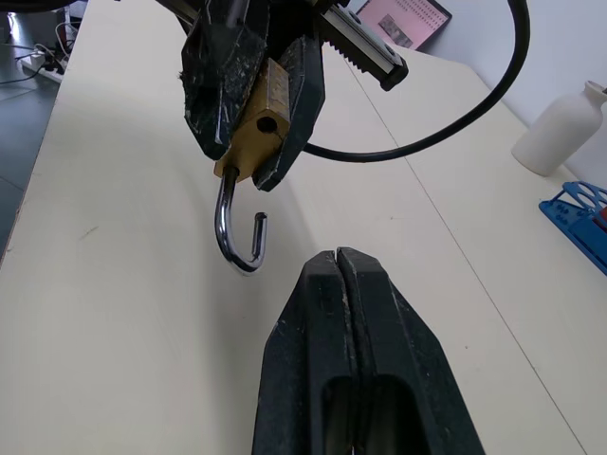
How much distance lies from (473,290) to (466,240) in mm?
67

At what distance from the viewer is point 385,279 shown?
2.97 inches

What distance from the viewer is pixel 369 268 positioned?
79 mm

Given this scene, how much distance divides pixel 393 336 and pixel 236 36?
0.075 meters

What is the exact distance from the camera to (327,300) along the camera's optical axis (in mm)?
70

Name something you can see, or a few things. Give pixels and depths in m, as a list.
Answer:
- brass padlock [254,128]: 0.091 m

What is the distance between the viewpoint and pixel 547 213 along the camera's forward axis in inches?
20.75

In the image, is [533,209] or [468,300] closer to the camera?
[468,300]

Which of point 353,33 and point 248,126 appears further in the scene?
point 353,33

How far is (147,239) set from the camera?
257 mm

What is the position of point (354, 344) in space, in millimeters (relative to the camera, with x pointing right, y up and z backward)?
(9, -21, -64)

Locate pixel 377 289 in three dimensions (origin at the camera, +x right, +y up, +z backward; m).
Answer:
(0.015, -0.012, -0.073)

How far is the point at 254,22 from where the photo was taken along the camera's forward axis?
0.093m

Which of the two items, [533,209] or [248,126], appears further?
[533,209]

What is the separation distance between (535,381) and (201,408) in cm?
27.2

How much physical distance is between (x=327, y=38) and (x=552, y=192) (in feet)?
1.978

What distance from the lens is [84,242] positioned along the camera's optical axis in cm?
23.9

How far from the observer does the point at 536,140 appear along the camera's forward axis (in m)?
0.599
